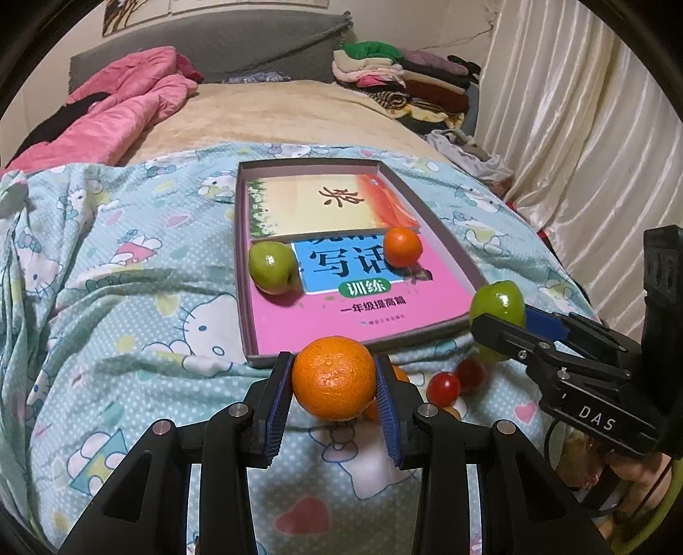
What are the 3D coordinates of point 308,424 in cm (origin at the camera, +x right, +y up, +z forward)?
(-1.8, -8.9, 16.2)

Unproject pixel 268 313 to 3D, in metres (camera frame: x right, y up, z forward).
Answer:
(-0.055, -0.017, 0.210)

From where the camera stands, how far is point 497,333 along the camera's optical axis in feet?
0.419

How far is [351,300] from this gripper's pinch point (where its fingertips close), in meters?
0.105

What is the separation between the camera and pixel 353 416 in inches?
3.96

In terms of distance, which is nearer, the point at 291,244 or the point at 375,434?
the point at 375,434

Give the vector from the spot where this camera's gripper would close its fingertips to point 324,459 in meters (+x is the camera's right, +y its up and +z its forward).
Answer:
(-0.007, -0.076, 0.020)

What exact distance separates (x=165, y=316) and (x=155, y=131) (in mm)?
657

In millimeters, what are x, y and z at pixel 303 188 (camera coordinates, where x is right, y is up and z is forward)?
(-43, 137, 327)

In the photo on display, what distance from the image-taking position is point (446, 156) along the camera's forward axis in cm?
121.0

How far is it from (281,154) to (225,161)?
3.83 inches

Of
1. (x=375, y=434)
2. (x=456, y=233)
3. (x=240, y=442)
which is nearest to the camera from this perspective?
(x=240, y=442)

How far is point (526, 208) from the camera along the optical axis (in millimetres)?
1128

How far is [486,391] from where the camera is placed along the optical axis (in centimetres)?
19.8

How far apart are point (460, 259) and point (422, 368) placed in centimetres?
13.1

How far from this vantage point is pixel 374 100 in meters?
1.216

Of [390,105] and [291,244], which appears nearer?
[291,244]

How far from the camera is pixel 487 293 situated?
0.478 feet

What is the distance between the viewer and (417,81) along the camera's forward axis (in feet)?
3.922

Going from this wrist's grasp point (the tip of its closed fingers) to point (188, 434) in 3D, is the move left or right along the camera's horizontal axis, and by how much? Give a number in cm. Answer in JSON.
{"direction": "left", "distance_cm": 4.8}

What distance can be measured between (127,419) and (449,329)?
264mm

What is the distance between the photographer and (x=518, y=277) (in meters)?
0.311

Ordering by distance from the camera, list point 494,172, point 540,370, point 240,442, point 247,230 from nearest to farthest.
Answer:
point 240,442 < point 540,370 < point 247,230 < point 494,172

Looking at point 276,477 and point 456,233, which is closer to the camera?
point 276,477

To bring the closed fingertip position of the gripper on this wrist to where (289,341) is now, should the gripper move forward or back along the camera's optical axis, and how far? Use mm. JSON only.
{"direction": "forward", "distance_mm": 66}

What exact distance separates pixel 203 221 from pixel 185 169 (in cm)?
16.1

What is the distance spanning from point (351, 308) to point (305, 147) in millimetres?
348
